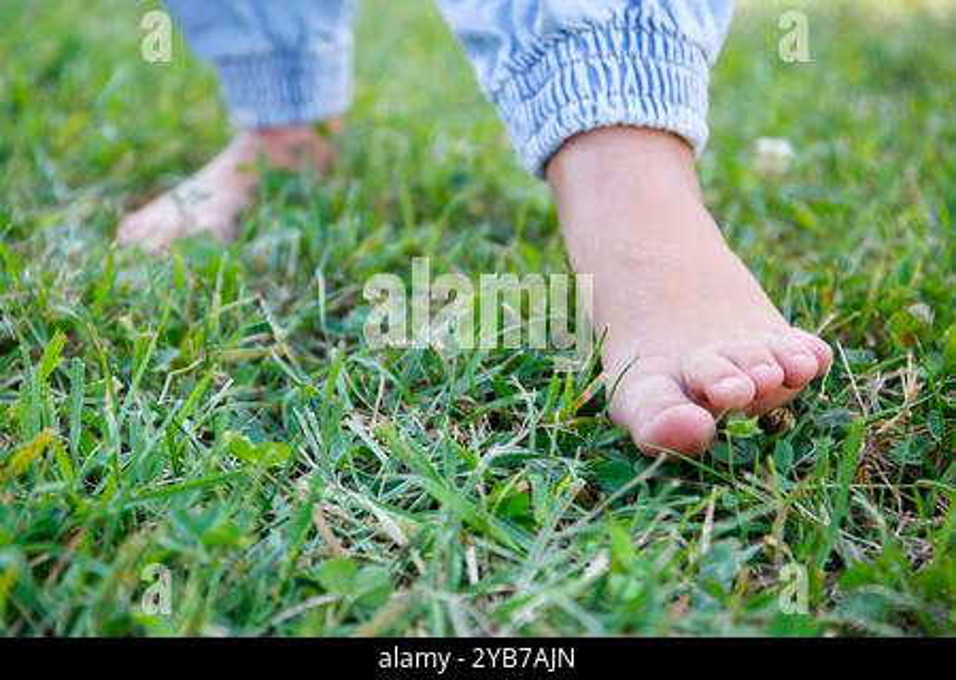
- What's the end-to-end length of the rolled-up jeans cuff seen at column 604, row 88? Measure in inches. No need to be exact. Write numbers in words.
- Three inches.
